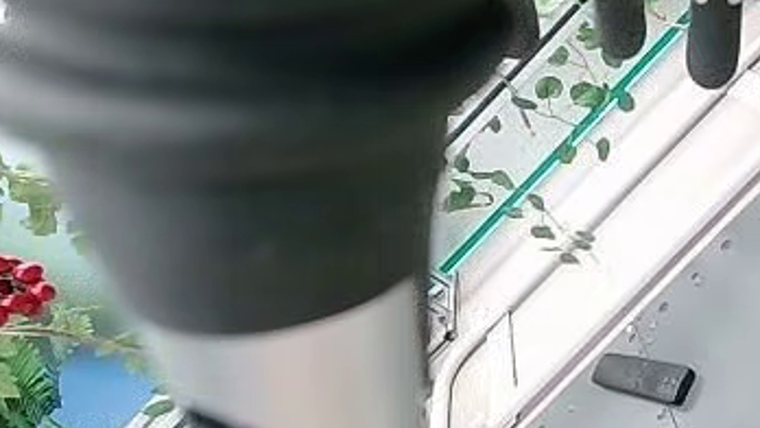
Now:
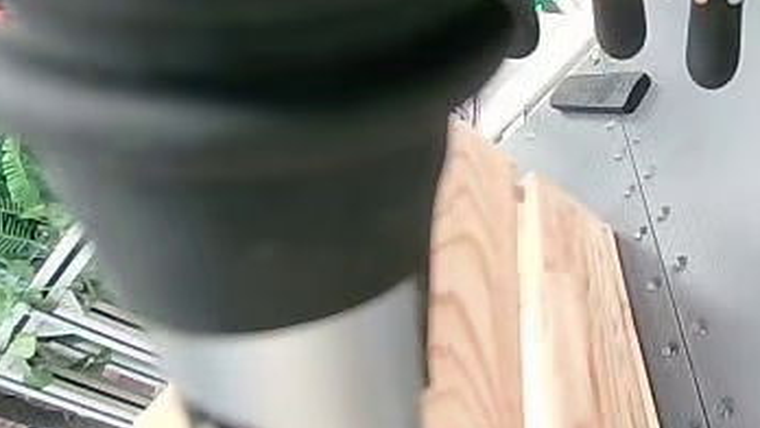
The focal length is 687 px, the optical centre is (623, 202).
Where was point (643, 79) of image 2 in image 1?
[688, 374]
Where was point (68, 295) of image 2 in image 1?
out of view
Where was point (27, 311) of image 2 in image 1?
out of view
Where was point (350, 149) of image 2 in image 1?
on the gripper
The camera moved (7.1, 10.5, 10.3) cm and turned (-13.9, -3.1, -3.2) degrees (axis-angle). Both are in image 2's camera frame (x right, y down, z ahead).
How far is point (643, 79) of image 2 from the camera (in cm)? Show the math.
In image 1: (688, 374)
Lens distortion: small
Corrected for the turn = (688, 374) rotated by (13.9, 3.1, 3.2) degrees = (718, 209)
Shift in y = 209 − 79 = 130 px
Pixels from centre = 209 − 202 = 7 px
Depth = (focal length × move down − pixels from centre × move ahead) / shift = (687 × 10.5 − 7 × 10.3) / 130 = (7213.5 − 72.1) / 130 = 7141.4 / 130 = 54.9 cm
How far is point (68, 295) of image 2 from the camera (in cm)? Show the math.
In image 1: out of view, so can't triangulate
Estimated depth ≈ 113.2 cm
